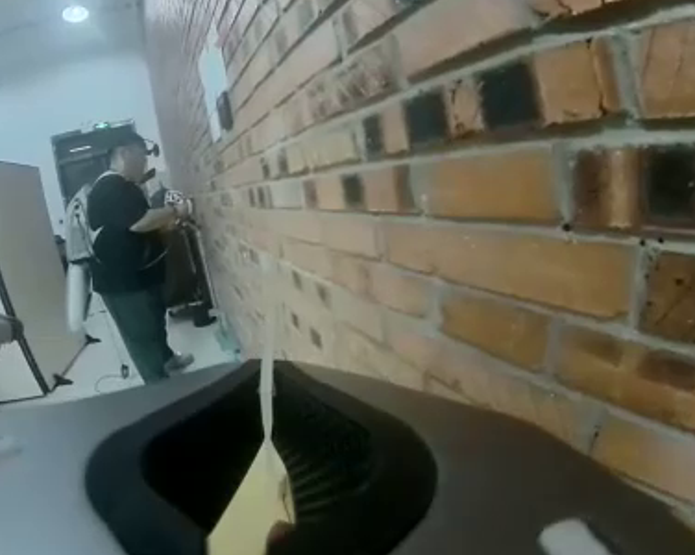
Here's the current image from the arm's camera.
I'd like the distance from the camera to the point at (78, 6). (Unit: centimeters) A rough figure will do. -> About 188 cm from the camera.
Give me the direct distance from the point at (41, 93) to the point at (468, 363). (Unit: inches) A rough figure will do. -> Just about 251 in.
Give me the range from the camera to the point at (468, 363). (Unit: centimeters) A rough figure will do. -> It's 29 cm away.
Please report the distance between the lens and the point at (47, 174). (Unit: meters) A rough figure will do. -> That's 2.87 m.
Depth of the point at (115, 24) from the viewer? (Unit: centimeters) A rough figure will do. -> Estimated at 255 cm.
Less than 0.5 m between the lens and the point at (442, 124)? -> yes
